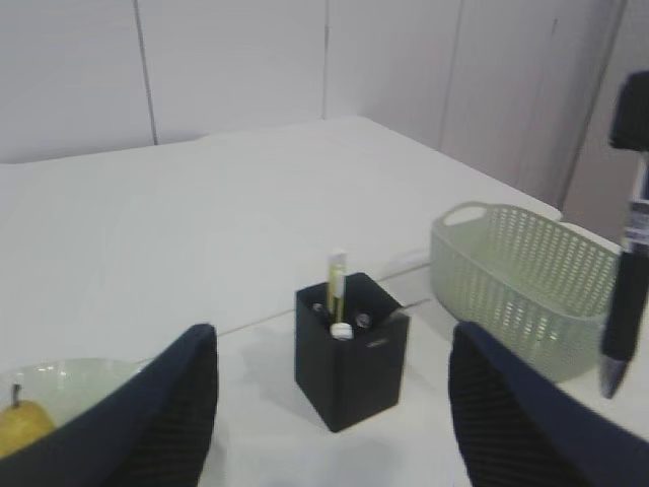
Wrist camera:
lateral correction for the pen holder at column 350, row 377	Right
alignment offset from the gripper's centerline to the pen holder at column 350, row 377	Right: 16 millimetres / down: 185 millimetres
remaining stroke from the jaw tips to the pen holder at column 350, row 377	231 millimetres
